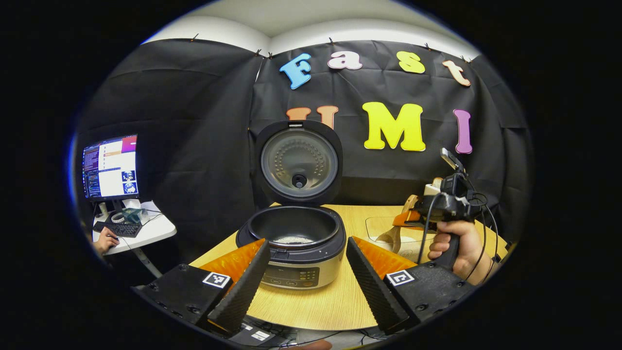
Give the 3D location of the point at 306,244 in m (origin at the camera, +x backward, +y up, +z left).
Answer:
(-0.224, -0.122, 0.005)

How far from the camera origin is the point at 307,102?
2.658 ft

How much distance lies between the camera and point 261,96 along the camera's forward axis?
2.827 feet

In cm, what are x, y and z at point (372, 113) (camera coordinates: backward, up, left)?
(-68.6, 37.4, -32.4)

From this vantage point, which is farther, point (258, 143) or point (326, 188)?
point (326, 188)

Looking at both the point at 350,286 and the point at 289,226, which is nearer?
the point at 350,286

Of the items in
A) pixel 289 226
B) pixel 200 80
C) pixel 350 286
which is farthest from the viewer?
pixel 200 80

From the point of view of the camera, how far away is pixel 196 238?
2.192 ft

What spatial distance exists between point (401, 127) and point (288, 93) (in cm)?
70.1

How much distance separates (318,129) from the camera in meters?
0.320

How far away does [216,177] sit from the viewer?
2.535 ft

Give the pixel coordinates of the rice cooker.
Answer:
[291,243]

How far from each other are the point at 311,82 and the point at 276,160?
74.4 cm

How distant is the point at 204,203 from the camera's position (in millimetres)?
719

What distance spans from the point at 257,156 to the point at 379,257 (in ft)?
1.123

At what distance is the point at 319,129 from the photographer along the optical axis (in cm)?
32.0

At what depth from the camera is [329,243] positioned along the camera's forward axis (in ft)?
0.785

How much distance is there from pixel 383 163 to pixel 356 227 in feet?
1.294
